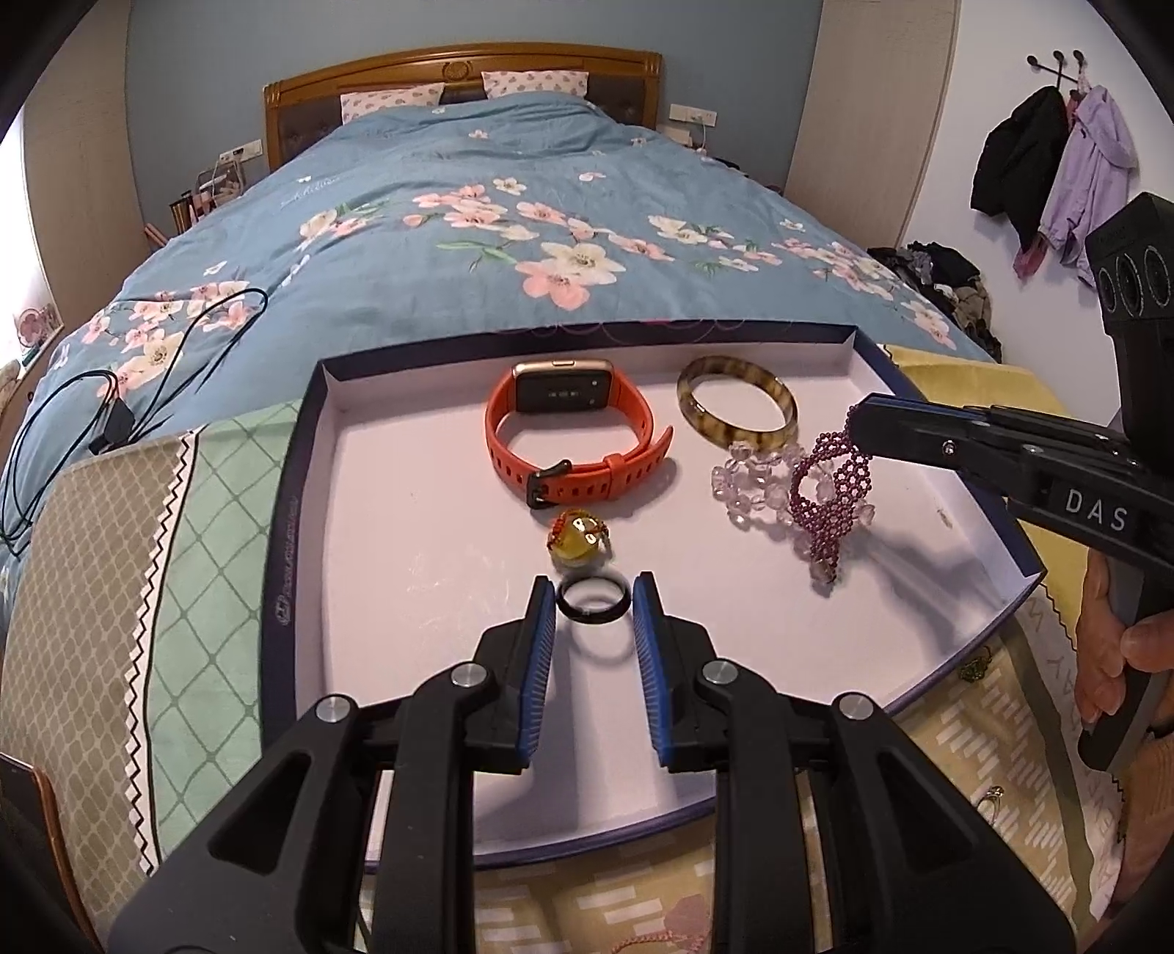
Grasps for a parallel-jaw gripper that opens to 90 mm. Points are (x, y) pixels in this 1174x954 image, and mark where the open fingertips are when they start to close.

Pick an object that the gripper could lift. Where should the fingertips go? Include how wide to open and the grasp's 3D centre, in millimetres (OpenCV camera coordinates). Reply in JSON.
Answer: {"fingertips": [[469, 432], [688, 449]], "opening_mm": 90, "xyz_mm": [-5, -13, 182]}

